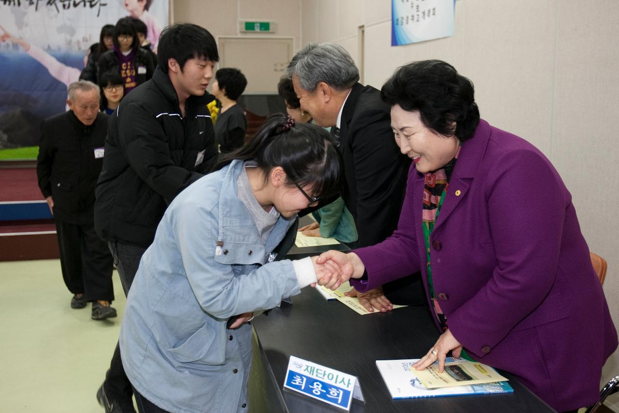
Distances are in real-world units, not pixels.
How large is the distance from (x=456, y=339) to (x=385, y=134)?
2.80ft

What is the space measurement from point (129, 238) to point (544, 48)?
2.10m

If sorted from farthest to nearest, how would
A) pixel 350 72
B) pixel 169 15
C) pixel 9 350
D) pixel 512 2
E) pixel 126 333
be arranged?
1. pixel 169 15
2. pixel 9 350
3. pixel 512 2
4. pixel 350 72
5. pixel 126 333

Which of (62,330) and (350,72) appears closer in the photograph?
(350,72)

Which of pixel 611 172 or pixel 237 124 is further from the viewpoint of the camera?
pixel 237 124

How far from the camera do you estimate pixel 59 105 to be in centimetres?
698

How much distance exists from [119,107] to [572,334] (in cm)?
179

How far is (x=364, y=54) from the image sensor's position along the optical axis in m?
5.59

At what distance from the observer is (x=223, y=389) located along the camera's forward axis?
1.57 metres

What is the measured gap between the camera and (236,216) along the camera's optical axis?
1.36 metres

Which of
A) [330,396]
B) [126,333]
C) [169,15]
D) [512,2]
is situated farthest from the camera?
[169,15]

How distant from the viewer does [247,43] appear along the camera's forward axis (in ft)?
26.7

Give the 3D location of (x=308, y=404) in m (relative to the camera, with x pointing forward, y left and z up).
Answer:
(1.31, 0.00, -0.46)

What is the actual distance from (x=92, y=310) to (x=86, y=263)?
346mm

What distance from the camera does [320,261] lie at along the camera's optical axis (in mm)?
1593

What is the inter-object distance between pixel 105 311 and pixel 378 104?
271 cm

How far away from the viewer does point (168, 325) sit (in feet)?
4.90

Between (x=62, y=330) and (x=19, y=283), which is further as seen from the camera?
(x=19, y=283)

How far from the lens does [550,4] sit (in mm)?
2625

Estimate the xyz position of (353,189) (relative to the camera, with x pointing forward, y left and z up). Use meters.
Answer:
(2.21, -0.17, 0.07)

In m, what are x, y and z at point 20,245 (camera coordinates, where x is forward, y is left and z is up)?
(5.26, 2.72, -0.37)

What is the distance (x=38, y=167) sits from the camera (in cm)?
399

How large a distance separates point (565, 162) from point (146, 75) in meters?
3.84
